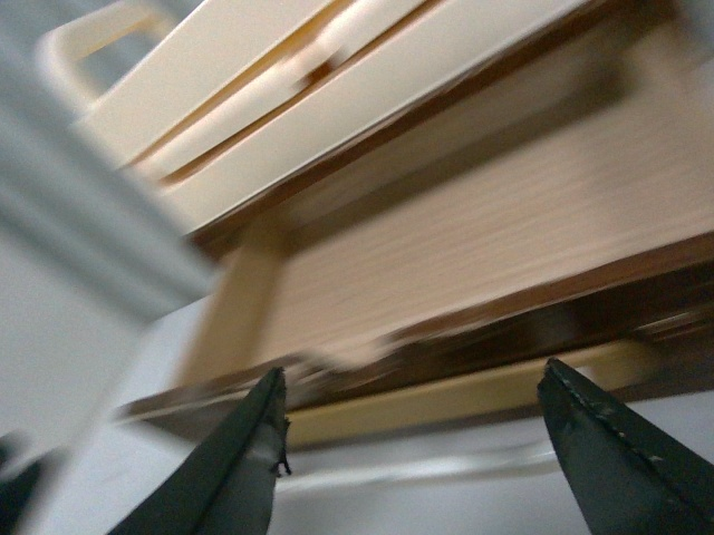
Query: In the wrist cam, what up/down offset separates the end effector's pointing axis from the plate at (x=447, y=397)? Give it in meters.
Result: Target offset 0.064m down.
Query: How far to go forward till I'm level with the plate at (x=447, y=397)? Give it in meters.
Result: 0.055m or so.
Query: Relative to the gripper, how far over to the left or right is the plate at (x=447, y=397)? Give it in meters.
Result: Something like 0.028m right.
